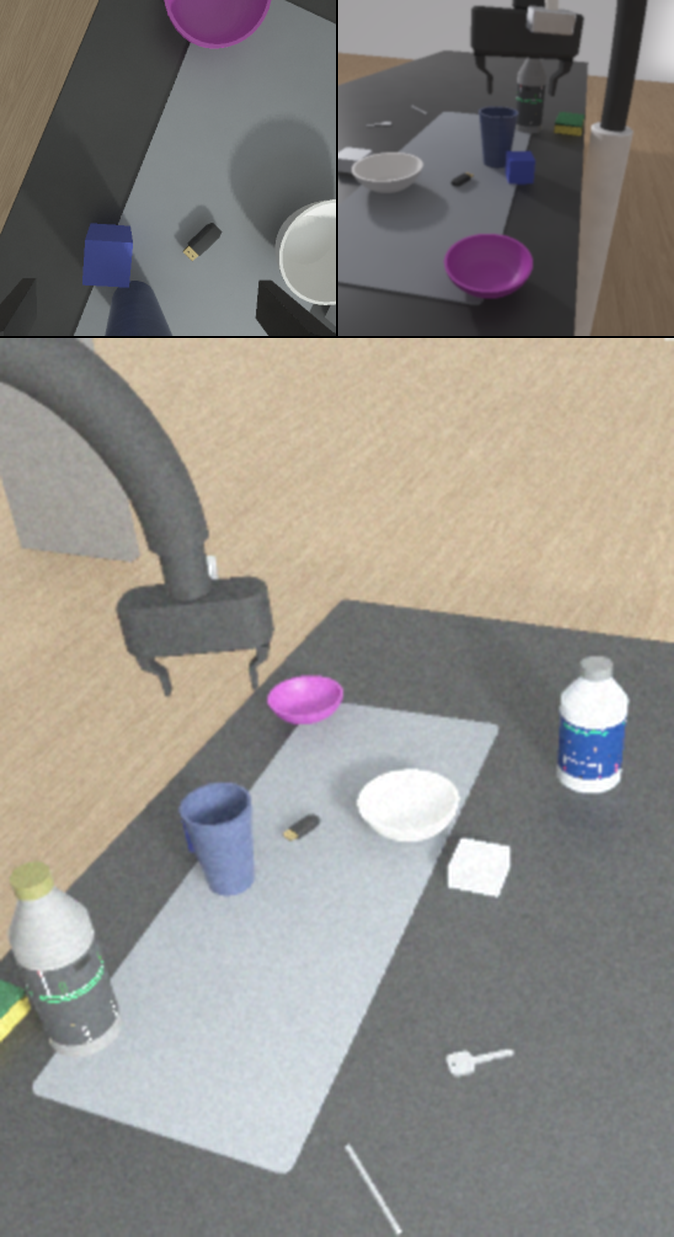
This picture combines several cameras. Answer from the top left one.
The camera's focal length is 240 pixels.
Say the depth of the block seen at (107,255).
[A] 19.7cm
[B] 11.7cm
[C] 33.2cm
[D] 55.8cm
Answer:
[A]
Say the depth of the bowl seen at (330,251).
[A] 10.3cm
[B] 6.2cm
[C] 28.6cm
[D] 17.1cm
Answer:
[C]
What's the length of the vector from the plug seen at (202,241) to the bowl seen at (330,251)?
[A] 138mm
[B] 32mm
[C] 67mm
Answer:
[A]
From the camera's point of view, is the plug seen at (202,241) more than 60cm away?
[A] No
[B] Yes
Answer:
[A]
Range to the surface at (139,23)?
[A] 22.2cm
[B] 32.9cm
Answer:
[A]
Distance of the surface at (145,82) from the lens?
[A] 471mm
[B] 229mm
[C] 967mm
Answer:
[B]
